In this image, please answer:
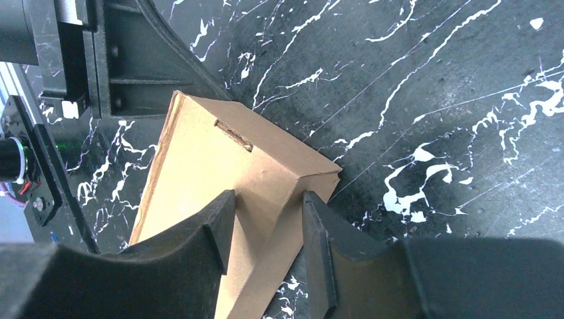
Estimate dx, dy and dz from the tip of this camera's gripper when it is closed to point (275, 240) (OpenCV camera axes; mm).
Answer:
(4, 23, 1)

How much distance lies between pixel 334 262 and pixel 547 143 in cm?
13.1

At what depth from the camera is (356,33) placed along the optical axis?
0.17m

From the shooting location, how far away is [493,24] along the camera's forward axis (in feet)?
0.44

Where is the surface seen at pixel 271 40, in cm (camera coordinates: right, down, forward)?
(-0.7, -8.3, 19.6)

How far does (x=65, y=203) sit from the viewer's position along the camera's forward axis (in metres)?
0.38

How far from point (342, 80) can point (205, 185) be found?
10.2 cm

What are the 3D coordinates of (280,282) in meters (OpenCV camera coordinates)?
(-0.002, 0.083, 0.200)

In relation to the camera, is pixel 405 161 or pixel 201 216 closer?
pixel 201 216

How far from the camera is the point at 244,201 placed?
150 mm

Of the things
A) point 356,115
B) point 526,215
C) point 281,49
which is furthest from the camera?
point 281,49

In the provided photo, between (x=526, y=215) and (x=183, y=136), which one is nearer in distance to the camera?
(x=526, y=215)

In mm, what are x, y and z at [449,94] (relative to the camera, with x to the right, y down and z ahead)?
(85, -35, 145)

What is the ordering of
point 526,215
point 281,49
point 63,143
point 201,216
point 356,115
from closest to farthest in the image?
point 201,216
point 526,215
point 356,115
point 281,49
point 63,143

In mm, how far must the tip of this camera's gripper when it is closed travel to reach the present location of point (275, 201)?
11

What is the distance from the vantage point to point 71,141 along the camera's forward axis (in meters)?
0.35

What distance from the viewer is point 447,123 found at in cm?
14.7

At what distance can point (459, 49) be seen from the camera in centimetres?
14.2

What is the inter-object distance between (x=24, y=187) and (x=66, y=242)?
0.366 ft

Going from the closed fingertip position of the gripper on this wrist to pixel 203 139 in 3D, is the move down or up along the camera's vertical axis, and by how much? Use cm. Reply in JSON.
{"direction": "up", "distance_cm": 3.1}

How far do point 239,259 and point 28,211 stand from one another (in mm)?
462

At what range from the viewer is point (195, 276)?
0.07 meters

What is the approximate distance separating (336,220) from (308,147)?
89mm

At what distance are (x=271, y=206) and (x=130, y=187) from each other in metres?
0.21

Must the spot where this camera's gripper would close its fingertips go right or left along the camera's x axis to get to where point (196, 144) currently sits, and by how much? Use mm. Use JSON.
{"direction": "left", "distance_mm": 42}

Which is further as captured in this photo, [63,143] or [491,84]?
[63,143]

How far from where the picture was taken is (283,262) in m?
0.18
